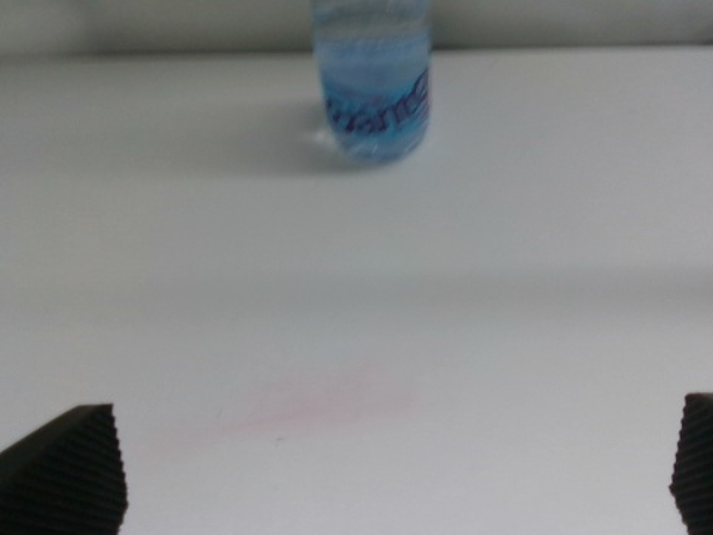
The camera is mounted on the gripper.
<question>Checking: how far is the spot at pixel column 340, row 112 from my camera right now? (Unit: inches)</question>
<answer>Roughly 15.3 in.</answer>
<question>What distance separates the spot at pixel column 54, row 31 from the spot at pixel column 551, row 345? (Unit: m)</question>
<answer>Roughly 0.410 m.</answer>
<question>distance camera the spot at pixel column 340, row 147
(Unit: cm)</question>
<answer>Roughly 42.5 cm.</answer>
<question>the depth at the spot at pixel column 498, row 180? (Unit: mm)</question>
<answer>Roughly 397 mm.</answer>
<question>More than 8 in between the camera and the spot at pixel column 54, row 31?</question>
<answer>Yes.</answer>
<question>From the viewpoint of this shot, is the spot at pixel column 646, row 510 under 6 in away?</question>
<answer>No.</answer>
